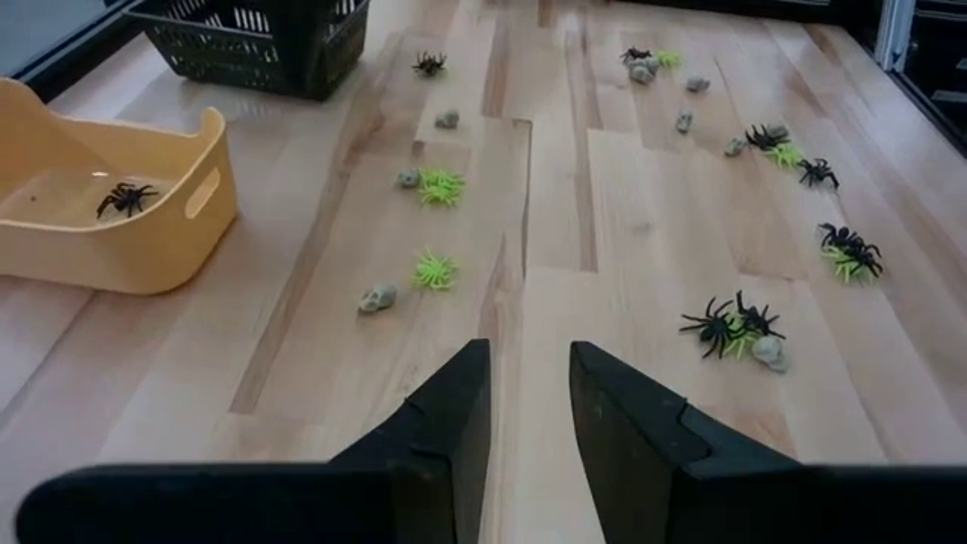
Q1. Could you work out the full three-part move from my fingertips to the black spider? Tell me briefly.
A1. 0.227 m to the left, 0.001 m up and 0.193 m forward.

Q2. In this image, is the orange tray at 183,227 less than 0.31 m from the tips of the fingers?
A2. yes

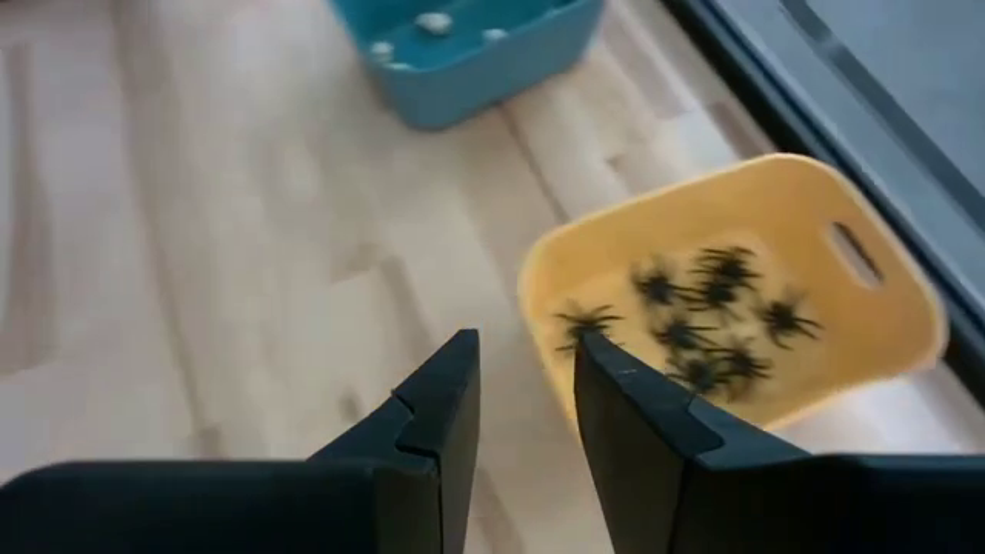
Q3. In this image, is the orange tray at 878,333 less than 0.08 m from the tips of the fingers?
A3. no

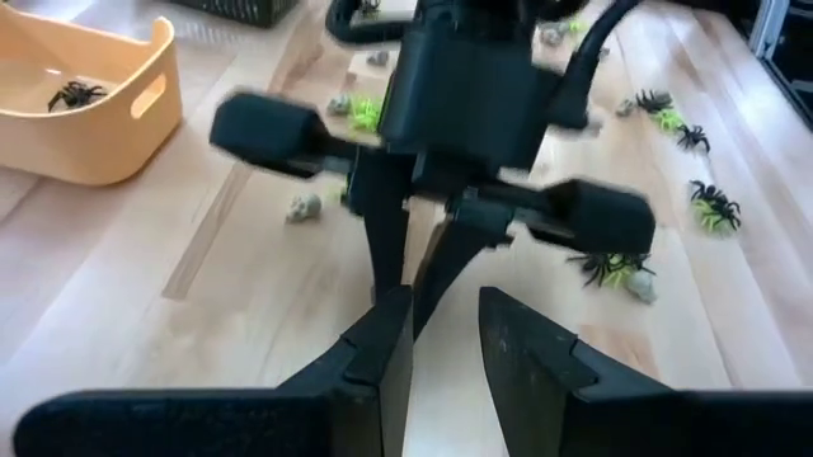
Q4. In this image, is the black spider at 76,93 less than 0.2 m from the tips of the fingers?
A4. no

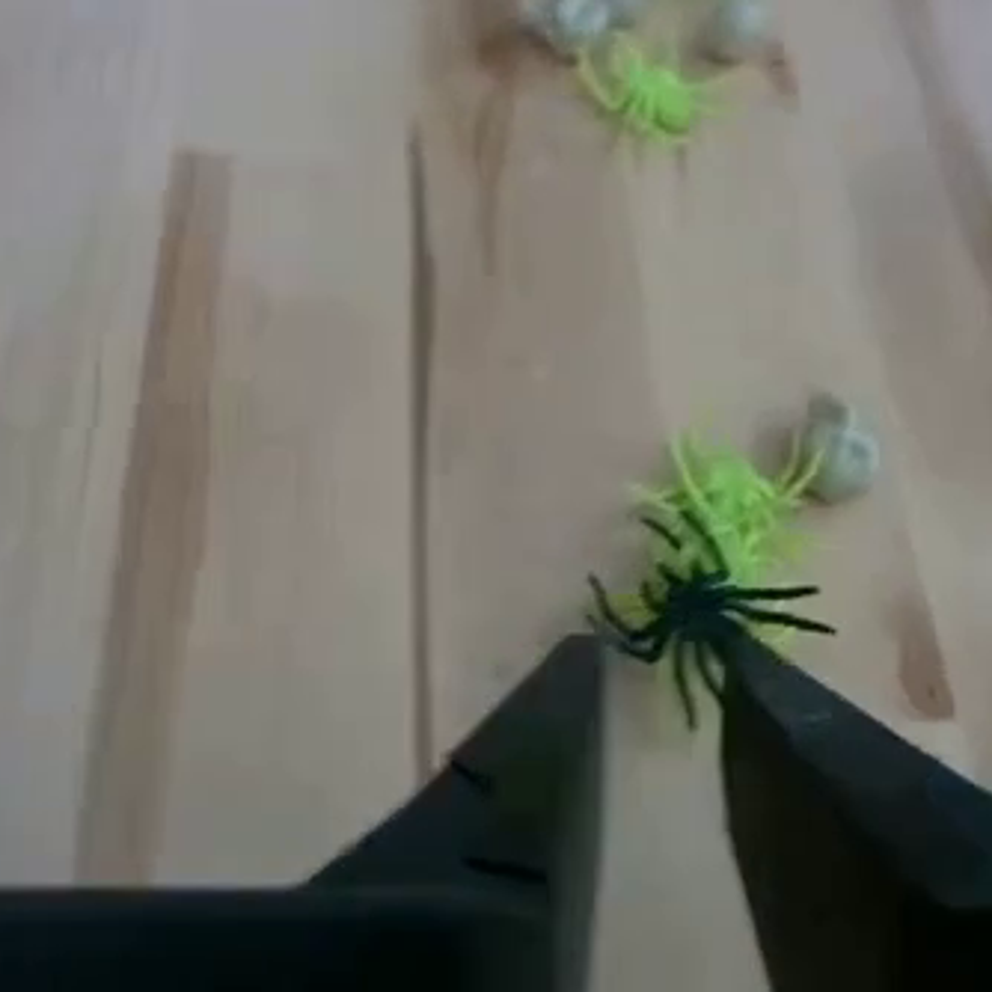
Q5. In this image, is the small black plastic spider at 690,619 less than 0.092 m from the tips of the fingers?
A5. yes

